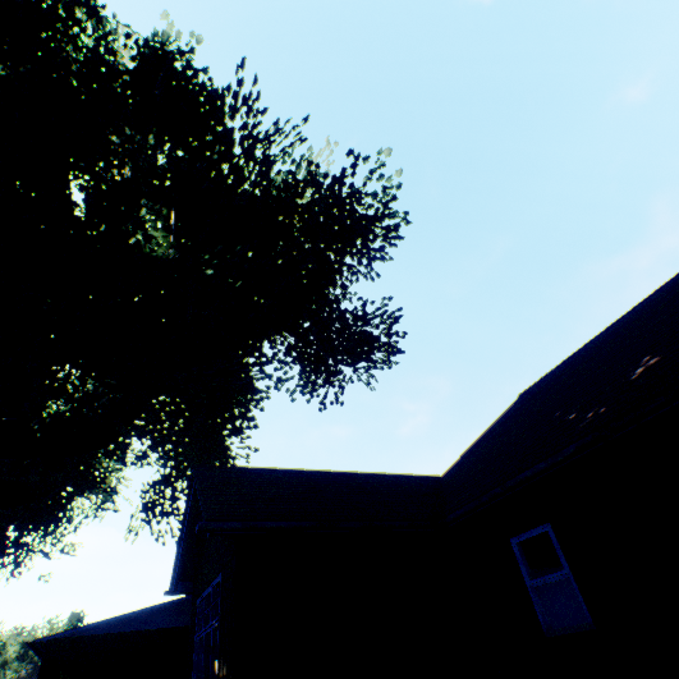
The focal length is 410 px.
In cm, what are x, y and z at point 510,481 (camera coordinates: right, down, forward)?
(323, 270, 782)

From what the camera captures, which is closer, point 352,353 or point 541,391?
point 541,391

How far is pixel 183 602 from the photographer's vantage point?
25.6m

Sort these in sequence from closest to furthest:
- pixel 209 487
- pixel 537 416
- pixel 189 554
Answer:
1. pixel 209 487
2. pixel 537 416
3. pixel 189 554

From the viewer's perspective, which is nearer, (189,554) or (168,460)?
(189,554)

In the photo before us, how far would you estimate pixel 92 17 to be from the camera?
13872mm

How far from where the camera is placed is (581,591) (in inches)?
266

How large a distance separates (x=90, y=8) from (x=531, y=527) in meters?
19.5

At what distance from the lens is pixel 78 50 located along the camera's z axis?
49.9 feet

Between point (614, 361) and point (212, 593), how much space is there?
10.1m

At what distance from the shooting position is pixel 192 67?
56.9ft

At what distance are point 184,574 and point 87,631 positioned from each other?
59.9ft

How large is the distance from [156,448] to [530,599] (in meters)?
19.0

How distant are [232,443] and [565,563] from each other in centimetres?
1810

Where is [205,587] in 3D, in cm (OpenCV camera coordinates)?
(-325, 597, 977)

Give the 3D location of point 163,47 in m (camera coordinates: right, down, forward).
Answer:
(-7.11, -11.69, 16.31)

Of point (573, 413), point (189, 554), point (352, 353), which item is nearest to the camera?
point (573, 413)

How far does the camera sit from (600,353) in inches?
414

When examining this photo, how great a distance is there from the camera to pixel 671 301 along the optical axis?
9302 mm

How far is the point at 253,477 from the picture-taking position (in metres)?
10.7

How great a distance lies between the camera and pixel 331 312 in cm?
1833

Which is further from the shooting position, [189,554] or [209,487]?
[189,554]

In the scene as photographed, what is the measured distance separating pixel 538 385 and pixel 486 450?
3.35 meters
